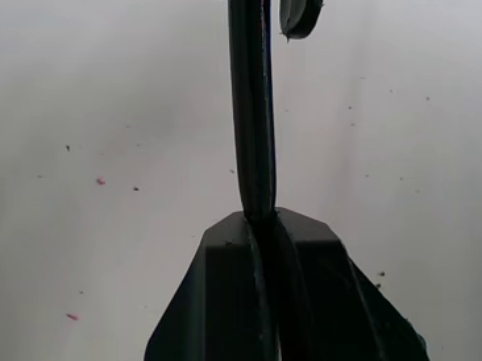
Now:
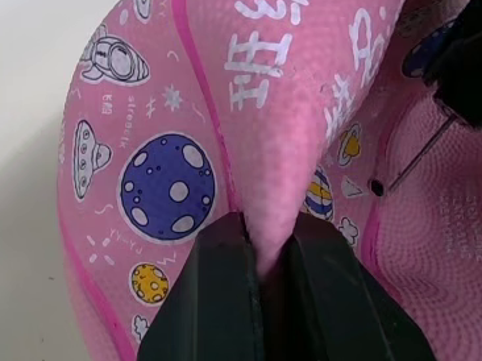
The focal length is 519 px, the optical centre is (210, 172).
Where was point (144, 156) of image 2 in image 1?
out of view
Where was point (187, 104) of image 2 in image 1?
out of view
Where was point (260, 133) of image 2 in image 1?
moved
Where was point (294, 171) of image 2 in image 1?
moved
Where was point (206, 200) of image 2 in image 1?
out of view
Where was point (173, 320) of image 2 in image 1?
on the gripper
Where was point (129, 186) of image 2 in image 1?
out of view
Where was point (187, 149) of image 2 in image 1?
out of view
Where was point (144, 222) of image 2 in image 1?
out of view
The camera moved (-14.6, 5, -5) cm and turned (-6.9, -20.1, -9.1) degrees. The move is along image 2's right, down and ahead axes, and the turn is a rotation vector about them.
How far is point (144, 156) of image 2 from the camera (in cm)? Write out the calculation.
Match in image 1: out of view, so can't triangulate
Depth ≈ 12.3 cm
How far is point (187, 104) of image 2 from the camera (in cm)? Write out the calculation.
Match in image 1: out of view, so can't triangulate
Depth ≈ 11.2 cm
